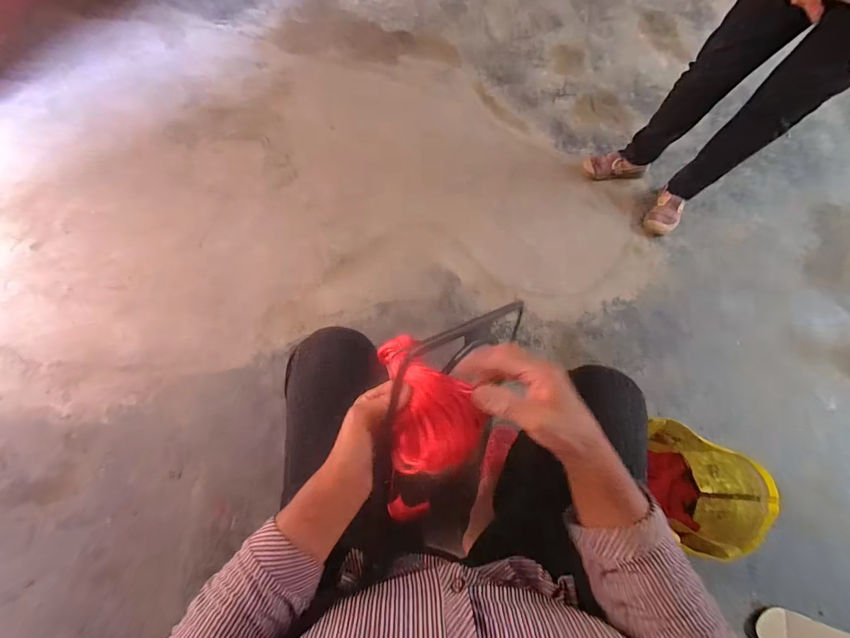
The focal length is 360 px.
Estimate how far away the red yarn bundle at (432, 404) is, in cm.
36.8
